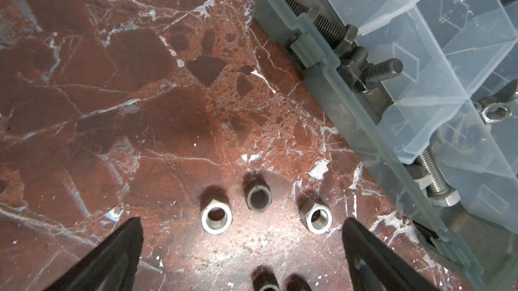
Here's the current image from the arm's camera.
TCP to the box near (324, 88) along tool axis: 7.8 cm
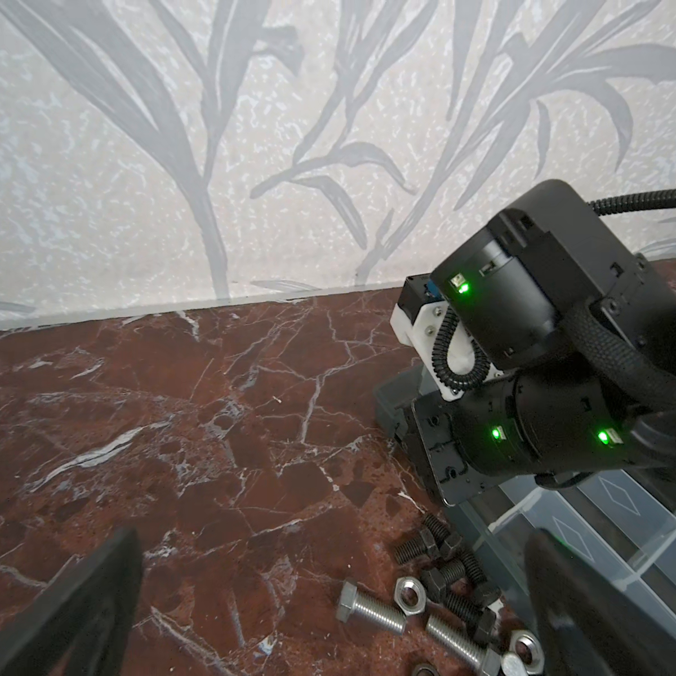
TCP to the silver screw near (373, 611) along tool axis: 10.6 cm
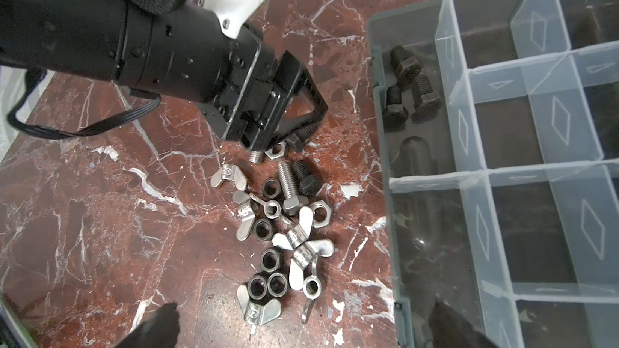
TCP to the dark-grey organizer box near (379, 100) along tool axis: 15.3 cm
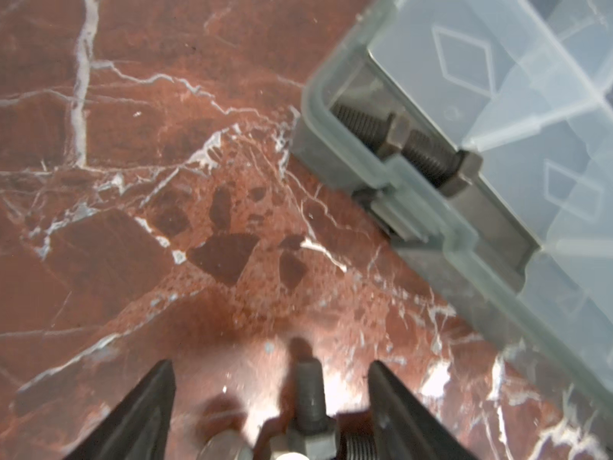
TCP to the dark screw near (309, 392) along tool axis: 1.1 cm
